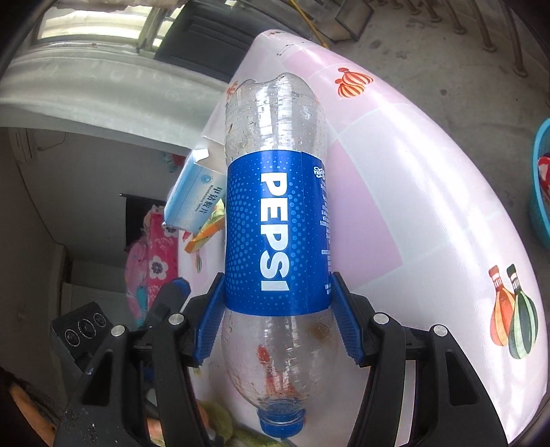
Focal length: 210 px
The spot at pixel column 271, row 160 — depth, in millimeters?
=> 105 millimeters
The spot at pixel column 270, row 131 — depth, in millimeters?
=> 109 millimeters
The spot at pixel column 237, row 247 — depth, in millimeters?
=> 103 millimeters
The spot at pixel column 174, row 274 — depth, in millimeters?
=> 1985 millimeters
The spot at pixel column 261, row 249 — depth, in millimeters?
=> 97 millimeters
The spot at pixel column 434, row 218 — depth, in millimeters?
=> 102 millimeters
